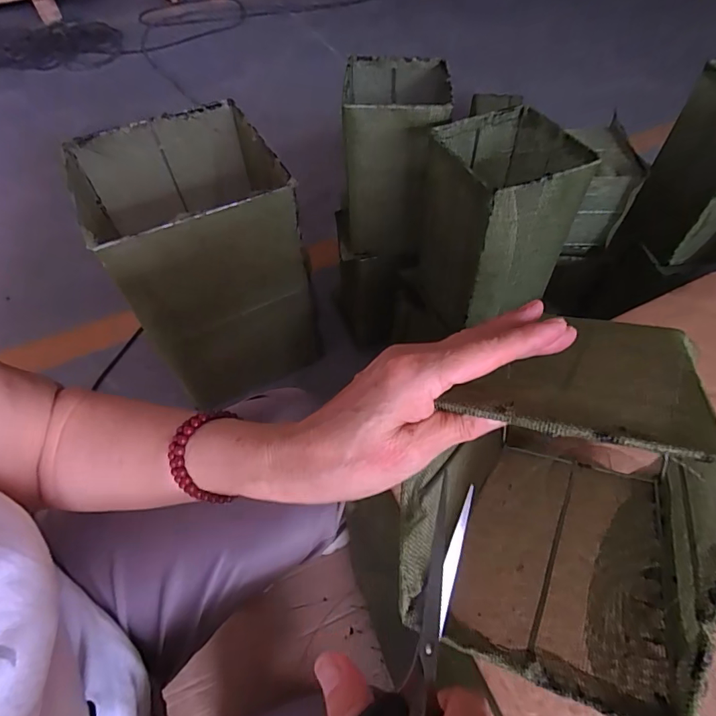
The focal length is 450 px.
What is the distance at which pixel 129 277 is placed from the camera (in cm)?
61.5

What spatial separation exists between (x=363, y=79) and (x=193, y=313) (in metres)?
0.449

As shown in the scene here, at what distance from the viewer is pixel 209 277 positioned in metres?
0.692

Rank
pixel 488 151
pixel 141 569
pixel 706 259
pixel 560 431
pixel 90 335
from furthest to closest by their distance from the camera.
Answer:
pixel 90 335 → pixel 706 259 → pixel 488 151 → pixel 141 569 → pixel 560 431

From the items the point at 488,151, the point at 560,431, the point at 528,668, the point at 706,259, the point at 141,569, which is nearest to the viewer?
the point at 560,431

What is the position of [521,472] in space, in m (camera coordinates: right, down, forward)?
(0.161, 0.113, 0.450)

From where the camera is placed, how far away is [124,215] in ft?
2.627

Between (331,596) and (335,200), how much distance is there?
89.1 centimetres

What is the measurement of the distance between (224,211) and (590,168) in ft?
1.464

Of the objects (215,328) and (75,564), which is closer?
(75,564)

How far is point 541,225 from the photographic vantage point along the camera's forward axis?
524 mm

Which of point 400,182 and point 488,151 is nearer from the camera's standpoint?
point 488,151

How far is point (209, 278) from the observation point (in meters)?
0.694

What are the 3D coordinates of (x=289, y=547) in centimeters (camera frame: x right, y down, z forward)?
(-5.2, 14.4, 34.7)

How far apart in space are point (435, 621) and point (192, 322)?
0.626 metres

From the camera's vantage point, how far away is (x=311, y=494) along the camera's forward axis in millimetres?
224

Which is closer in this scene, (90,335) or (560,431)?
(560,431)

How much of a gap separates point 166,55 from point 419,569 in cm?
251.3

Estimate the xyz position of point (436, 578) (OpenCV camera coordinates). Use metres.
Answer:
(0.039, 0.109, 0.228)

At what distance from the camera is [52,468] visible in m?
0.287

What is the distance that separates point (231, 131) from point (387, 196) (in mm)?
317

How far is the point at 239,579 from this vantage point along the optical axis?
34.6cm

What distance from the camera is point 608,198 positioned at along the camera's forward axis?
0.688 m
